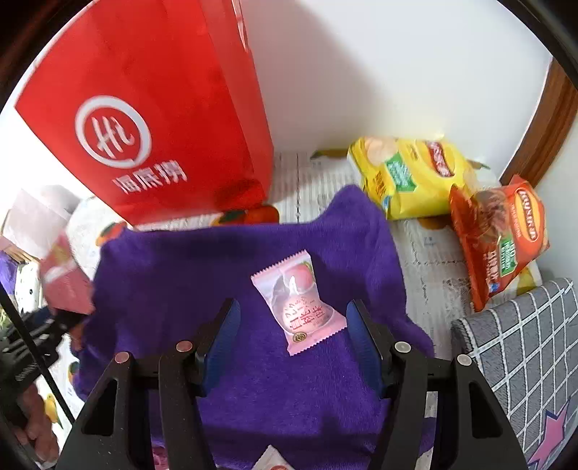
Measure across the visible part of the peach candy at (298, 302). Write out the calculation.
Physical span ≈ 7.5 cm
Opposite edges: (278, 262), (319, 341)
Apparent span = sqrt((319 - 278)^2 + (341 - 262)^2) = 89 px
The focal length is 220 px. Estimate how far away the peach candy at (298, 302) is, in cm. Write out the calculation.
Distance = focal length * physical span / apparent span = 220 * 7.5 / 89 = 18.5 cm
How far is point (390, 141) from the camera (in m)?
0.216
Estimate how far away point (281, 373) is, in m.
0.164
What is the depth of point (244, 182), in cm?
20.7
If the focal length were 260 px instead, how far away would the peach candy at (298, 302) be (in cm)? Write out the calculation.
Distance = focal length * physical span / apparent span = 260 * 7.5 / 89 = 21.9 cm
